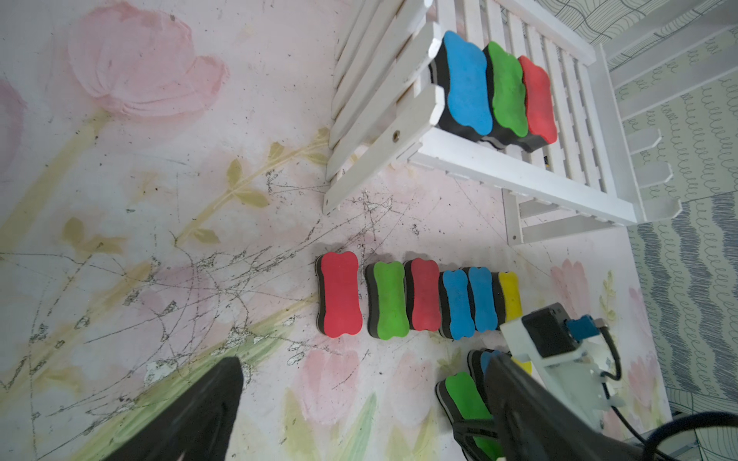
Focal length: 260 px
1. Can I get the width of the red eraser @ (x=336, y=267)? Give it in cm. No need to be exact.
I'd put it at 4 centimetres.
